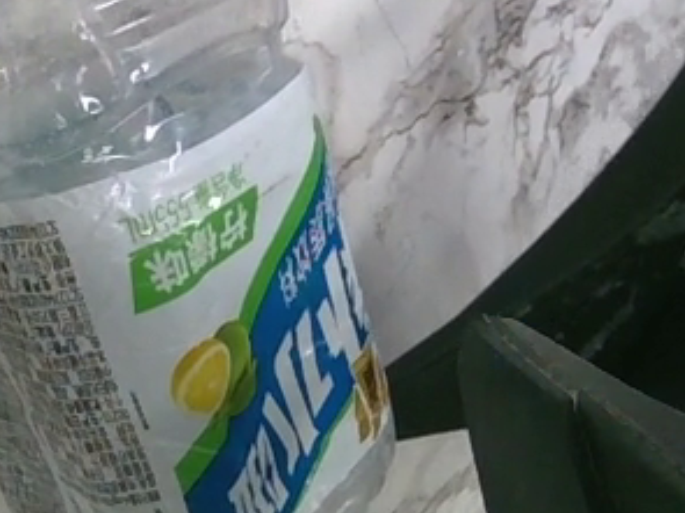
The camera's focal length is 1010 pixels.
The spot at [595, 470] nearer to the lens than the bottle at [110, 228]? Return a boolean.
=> true
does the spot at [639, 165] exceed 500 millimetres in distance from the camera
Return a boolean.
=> false
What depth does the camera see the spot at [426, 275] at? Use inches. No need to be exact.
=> The camera is 12 inches from the spot at [426, 275].
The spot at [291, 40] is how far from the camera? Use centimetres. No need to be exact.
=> That's 25 centimetres.
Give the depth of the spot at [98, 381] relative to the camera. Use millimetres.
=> I'd say 144 millimetres.
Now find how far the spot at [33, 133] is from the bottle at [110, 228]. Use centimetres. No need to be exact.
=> About 2 centimetres apart.
